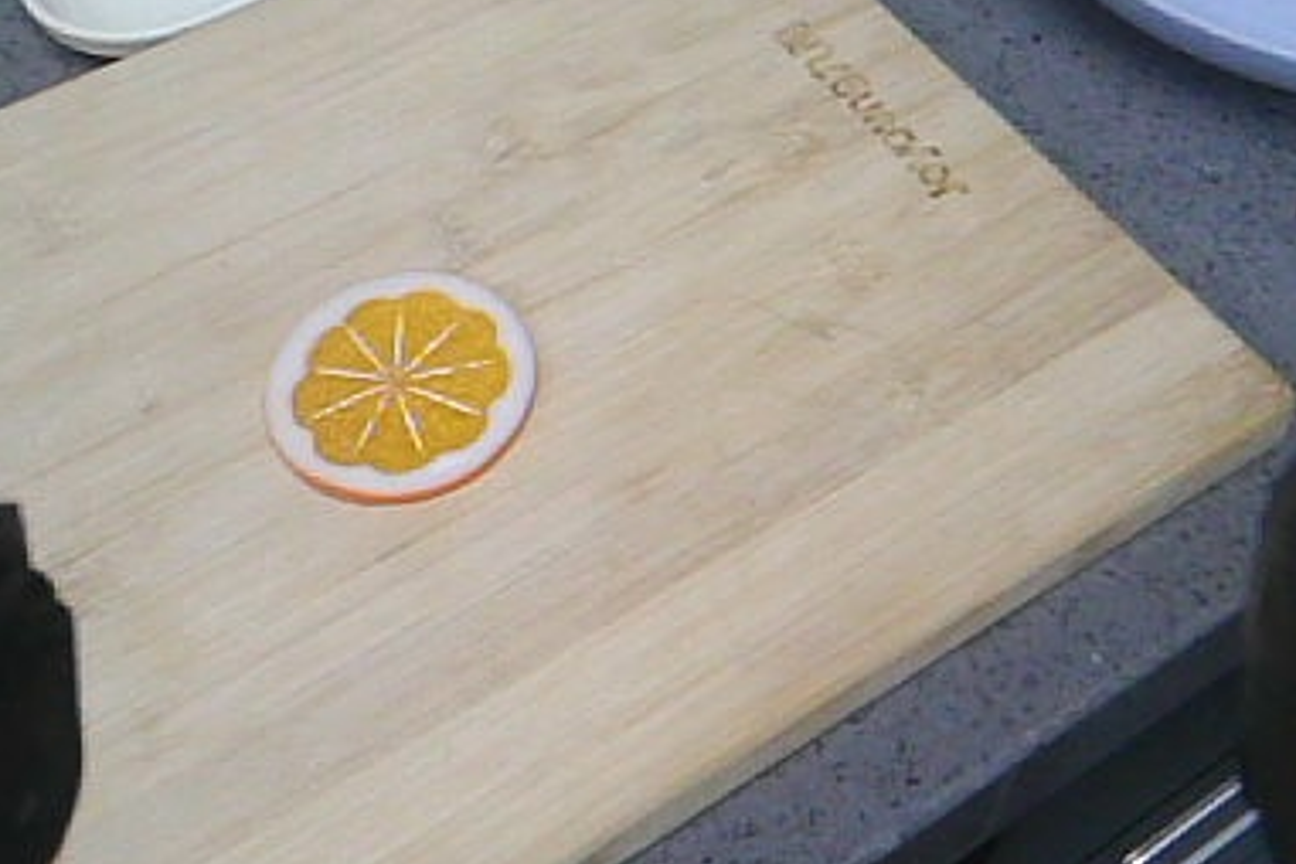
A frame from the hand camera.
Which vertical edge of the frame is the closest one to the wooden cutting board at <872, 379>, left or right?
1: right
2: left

1

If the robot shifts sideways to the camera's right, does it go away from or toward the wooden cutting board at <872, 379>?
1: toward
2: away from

1

